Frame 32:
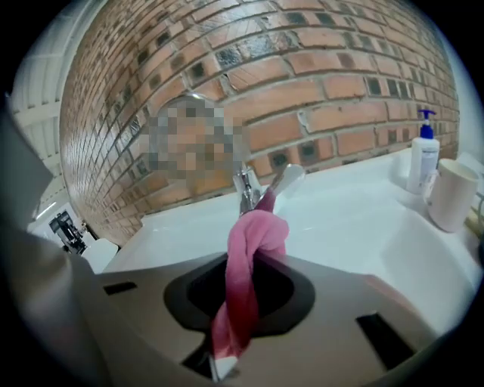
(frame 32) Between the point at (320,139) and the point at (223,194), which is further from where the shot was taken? point at (223,194)
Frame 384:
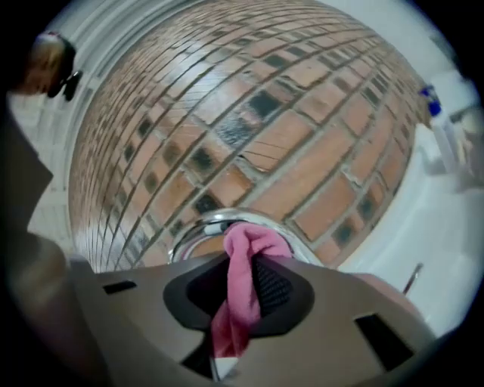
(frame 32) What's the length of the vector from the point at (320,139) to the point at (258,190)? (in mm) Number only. 170
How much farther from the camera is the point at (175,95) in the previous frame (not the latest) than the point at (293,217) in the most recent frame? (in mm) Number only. 31
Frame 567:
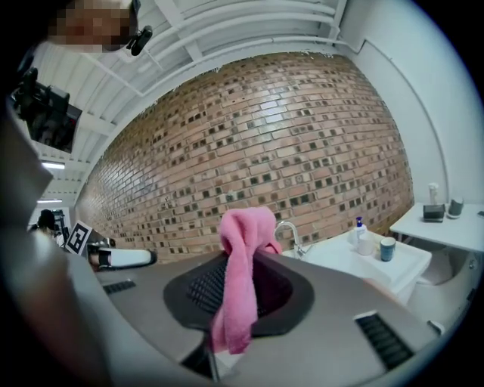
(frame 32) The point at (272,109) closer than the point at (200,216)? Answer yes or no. yes
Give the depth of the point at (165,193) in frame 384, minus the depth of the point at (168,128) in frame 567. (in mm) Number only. -614
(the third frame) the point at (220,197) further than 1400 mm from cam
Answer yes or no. no
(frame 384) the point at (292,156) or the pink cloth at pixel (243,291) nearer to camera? pink cloth at pixel (243,291)
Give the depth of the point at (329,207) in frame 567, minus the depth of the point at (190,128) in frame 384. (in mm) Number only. 421
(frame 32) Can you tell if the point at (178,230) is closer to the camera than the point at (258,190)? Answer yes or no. no
